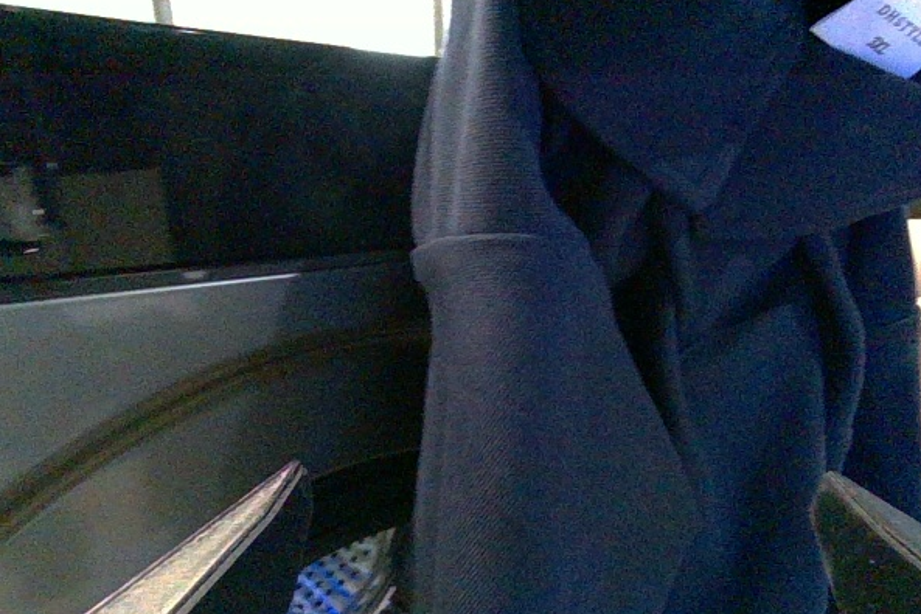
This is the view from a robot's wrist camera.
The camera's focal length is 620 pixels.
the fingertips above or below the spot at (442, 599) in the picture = Above.
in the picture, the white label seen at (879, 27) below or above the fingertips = Above.
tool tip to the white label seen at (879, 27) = 14 cm.
